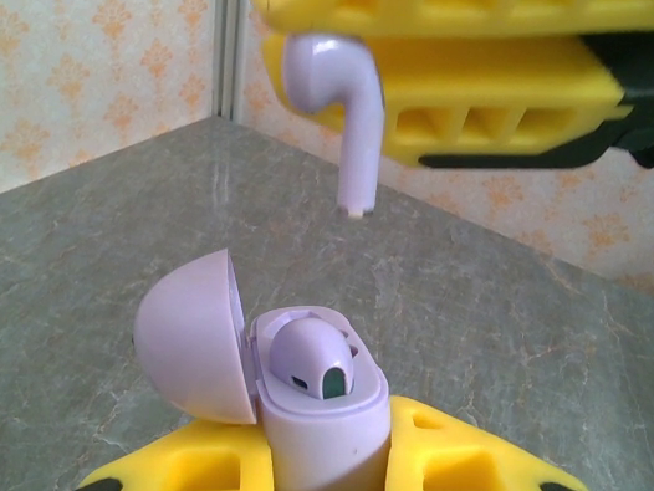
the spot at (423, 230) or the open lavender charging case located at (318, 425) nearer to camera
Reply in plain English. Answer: The nearer to the camera, of the spot at (423, 230) and the open lavender charging case located at (318, 425), is the open lavender charging case located at (318, 425).
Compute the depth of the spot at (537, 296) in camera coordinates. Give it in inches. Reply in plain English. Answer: Looking through the camera, the spot at (537, 296) is about 21.9 inches away.
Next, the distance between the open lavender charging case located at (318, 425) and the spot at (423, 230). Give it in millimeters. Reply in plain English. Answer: The spot at (423, 230) lies at a distance from the open lavender charging case located at (318, 425) of about 577 millimeters.
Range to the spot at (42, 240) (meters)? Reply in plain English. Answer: The distance between the lens and the spot at (42, 240) is 0.490 meters.
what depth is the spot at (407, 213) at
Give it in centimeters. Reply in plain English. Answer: The spot at (407, 213) is at a depth of 65.7 centimeters.
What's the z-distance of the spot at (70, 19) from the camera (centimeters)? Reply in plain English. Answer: The range from the camera to the spot at (70, 19) is 56.1 centimeters.
